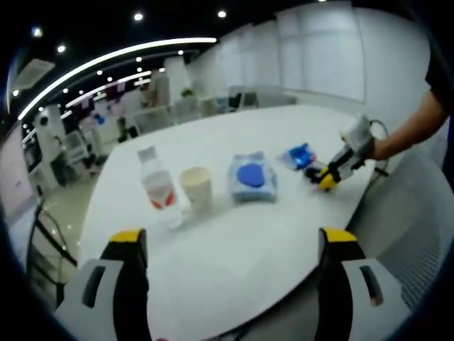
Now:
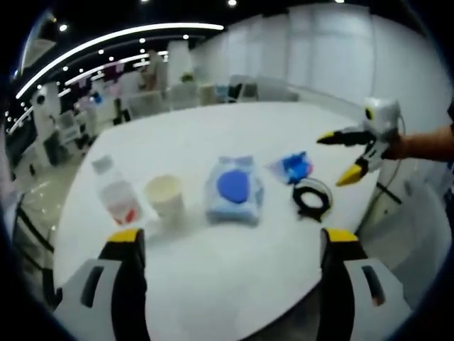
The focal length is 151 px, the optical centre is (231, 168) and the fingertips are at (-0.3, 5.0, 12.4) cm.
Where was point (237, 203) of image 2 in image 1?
[256, 187]
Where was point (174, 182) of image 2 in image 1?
[204, 171]
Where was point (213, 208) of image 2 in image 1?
[237, 192]
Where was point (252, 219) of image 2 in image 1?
[271, 197]
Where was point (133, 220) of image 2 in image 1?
[170, 204]
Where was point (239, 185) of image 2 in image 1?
[255, 174]
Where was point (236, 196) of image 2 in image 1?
[254, 182]
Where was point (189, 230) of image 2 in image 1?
[217, 212]
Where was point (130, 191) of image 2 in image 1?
[169, 179]
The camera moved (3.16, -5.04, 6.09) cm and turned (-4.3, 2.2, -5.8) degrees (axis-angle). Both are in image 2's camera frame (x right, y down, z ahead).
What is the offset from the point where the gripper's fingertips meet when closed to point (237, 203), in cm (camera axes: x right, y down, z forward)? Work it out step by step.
Match in image 1: (256, 187)
Lens distortion: small
With the camera's turn undone = (256, 187) rotated by (4.3, -2.2, 5.8) degrees = (248, 178)
Parallax in y = 178 - 203 = -25 px
Pixels from centre = 178 - 168 = 10 px
Depth = (focal length · move down - pixels from centre · move ahead) / parallax = (151 · (-5.04) - 10 · 6.09) / (-25) = (-761.04 - 60.9) / (-25) = -821.94 / (-25) = 32.9 cm
Right of the camera ≈ 1.2 cm
Down from the camera ≈ 7.8 cm
From the fingertips = (right, down, depth) - fingertips = (1.2, 7.8, 32.9) - (-0.3, 5.0, 12.4) = (1.5, 2.8, 20.5) cm
Would closing now pinch that exact spot? no
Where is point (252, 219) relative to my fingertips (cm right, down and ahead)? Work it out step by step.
Match in image 1: (271, 197)
Lens distortion: small
With the camera's turn undone = (271, 197) rotated by (4.3, -2.2, 5.8) degrees = (262, 189)
Parallax in y = 189 - 219 = -30 px
Pixels from centre = 189 - 168 = 21 px
Depth = (focal length · move down - pixels from centre · move ahead) / parallax = (151 · (-5.04) - 21 · 6.09) / (-30) = (-761.04 - 127.89) / (-30) = -888.93 / (-30) = 29.6 cm
Right of the camera ≈ 4.2 cm
Down from the camera ≈ 10.6 cm
From the fingertips = (right, down, depth) - fingertips = (4.2, 10.6, 29.6) - (-0.3, 5.0, 12.4) = (4.5, 5.6, 17.2) cm
Would closing now pinch that exact spot? no
